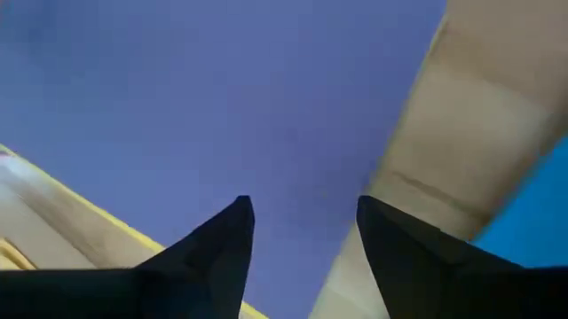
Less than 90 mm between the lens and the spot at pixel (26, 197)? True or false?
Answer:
false
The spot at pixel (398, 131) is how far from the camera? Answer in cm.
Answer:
10.2
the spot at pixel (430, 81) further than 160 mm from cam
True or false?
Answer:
false
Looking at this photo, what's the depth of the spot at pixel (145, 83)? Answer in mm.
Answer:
145
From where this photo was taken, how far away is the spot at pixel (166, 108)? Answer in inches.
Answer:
5.6
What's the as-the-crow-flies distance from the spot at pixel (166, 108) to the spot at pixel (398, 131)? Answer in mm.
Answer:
109
